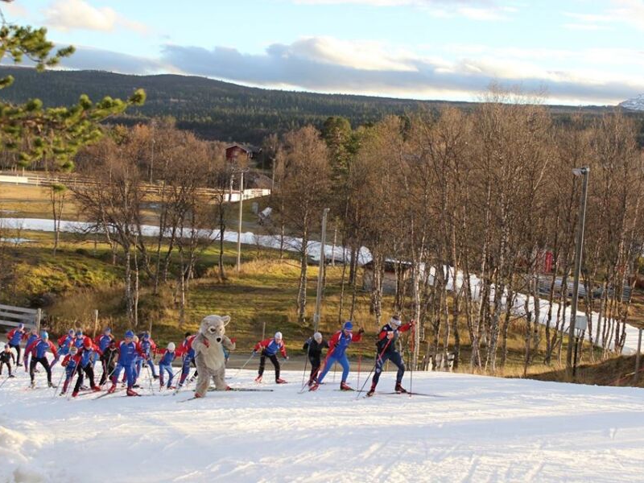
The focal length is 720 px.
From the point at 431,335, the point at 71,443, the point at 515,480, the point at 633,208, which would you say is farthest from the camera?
the point at 431,335

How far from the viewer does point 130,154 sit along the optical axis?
49.0 meters

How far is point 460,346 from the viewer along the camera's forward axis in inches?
1629

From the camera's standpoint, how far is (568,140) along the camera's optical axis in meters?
37.6

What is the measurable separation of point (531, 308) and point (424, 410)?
36.1 m

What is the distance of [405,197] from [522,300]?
21.8m

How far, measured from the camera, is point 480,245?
1308 inches

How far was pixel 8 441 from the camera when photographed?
11.6m

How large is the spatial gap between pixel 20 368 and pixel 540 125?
75.6ft

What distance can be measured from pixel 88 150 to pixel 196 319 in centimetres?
1936

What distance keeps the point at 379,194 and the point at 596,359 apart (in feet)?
46.6

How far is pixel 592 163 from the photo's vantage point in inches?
1427

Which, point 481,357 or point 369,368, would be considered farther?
point 481,357

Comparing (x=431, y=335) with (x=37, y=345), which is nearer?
(x=37, y=345)

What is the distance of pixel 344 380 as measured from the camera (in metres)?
18.0

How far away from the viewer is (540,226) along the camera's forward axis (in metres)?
35.3

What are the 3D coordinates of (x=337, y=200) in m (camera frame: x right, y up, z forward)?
(1.06, 2.75, 48.34)

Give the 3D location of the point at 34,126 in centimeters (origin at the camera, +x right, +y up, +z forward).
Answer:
(-383, 153, 957)

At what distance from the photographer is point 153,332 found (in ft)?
128

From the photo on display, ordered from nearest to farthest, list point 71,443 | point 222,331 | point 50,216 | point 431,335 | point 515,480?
point 515,480
point 71,443
point 222,331
point 431,335
point 50,216

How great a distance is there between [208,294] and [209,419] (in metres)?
33.2

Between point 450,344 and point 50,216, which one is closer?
point 450,344

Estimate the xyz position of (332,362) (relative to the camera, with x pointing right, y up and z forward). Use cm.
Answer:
(28, -311, 1839)
